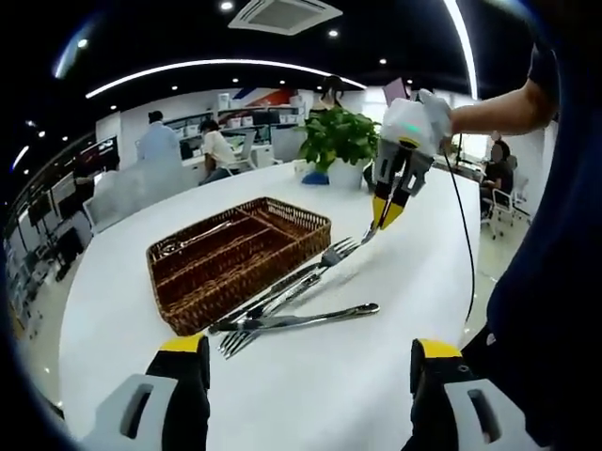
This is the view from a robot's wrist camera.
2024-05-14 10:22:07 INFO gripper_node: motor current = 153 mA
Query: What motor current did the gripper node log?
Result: The gripper node logged a motor current of 153 mA.
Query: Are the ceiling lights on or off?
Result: They are on.
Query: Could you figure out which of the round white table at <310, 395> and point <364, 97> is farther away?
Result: point <364, 97>
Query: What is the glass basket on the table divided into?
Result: It's wicker, not glass; it's divided into compartments.
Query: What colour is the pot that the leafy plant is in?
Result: White.
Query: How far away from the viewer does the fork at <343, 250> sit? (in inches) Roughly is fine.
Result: 12
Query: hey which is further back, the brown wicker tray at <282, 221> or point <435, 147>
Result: brown wicker tray at <282, 221>
